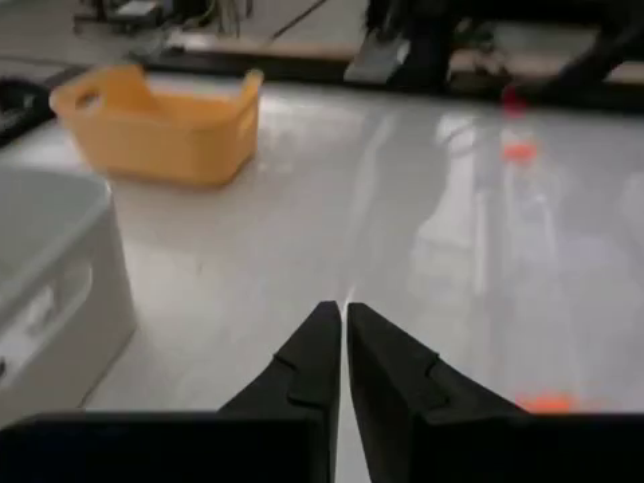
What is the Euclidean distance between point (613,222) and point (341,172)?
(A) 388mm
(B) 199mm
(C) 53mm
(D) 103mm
(B) 199mm
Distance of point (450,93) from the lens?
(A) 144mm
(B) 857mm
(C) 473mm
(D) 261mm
(C) 473mm
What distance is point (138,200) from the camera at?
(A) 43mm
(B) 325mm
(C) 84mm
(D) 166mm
(B) 325mm
